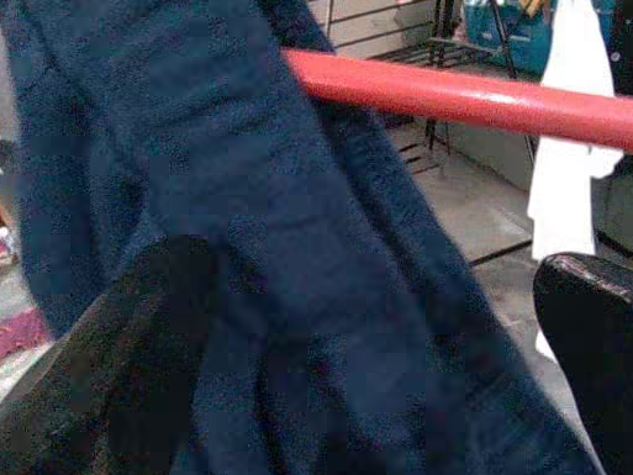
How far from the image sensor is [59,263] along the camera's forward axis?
11.4 cm

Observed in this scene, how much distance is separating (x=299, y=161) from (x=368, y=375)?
1.72 inches

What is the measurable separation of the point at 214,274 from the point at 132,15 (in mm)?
50

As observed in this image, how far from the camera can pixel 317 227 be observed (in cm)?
9.4

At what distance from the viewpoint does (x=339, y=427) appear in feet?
0.334

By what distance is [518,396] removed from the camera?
0.104 m

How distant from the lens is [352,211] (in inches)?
3.66

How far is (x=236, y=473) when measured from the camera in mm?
107

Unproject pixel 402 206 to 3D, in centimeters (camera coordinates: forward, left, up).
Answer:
(9.8, -1.7, 0.6)

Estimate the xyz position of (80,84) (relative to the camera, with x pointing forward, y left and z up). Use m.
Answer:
(0.100, 0.046, 0.030)

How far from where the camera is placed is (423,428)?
10.0cm

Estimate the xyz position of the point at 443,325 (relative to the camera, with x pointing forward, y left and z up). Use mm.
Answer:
(103, -26, -18)

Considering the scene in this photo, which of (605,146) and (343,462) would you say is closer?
(605,146)

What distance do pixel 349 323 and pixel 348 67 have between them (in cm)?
4.8

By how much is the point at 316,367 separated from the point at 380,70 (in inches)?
2.26

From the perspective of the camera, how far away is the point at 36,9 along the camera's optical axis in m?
0.099

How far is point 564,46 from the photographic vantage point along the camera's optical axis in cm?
70.8

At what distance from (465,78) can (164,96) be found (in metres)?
0.054

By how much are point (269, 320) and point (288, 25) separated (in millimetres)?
57
